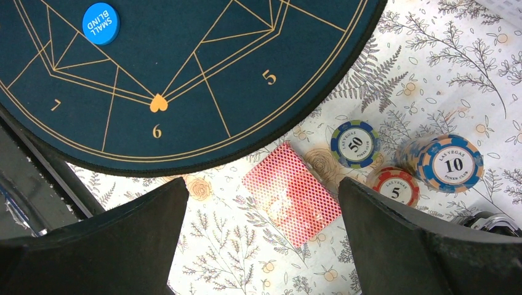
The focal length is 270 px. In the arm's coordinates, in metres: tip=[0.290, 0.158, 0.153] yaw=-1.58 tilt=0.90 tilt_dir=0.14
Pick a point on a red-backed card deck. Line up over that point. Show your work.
Red-backed card deck: at (296, 201)
Where the gripper would land: (286, 168)
Gap right in the image ~ 0.010 m
Gap up in the image ~ -0.033 m
Image right, in the arm's axes = (cos(yaw), sin(yaw)) = (cos(-1.58), sin(-1.58)) = (-0.009, -1.000)
Image up, in the arm's axes = (-sin(yaw), cos(yaw)) = (1.000, -0.009)
Move = gap right * image right + gap up * image up = 0.010 * (-0.009, -1.000) + (-0.033) * (1.000, -0.009) = (-0.033, -0.010) m
New position = tip + move = (0.290, 0.158) + (-0.033, -0.010) = (0.257, 0.148) m
Length of the move = sqrt((-0.033)**2 + (-0.010)**2) = 0.034 m
Lined up already (within 0.02 m)? 0.034 >= 0.02, so no
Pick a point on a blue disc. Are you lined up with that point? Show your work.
Blue disc: at (100, 24)
Where the gripper would land: (286, 168)
Gap right in the image ~ -0.228 m
Gap up in the image ~ 0.176 m
Image right, in the arm's axes = (cos(yaw), sin(yaw)) = (cos(-1.58), sin(-1.58)) = (-0.009, -1.000)
Image up, in the arm's axes = (-sin(yaw), cos(yaw)) = (1.000, -0.009)
Move = gap right * image right + gap up * image up = -0.228 * (-0.009, -1.000) + 0.176 * (1.000, -0.009) = (0.178, 0.226) m
New position = tip + move = (0.290, 0.158) + (0.178, 0.226) = (0.468, 0.384) m
Length of the move = sqrt(0.178**2 + 0.226**2) = 0.288 m
Lined up (within 0.02 m)? 0.288 >= 0.02, so no
